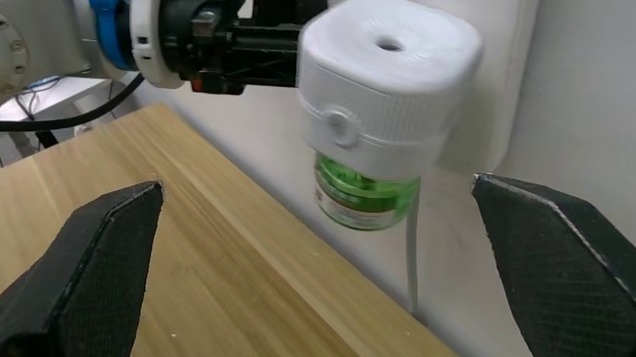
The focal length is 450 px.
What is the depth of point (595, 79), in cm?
16.9
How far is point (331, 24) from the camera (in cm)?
16.2
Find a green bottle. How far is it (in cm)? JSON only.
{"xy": [358, 203], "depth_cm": 18.0}
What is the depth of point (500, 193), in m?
0.094
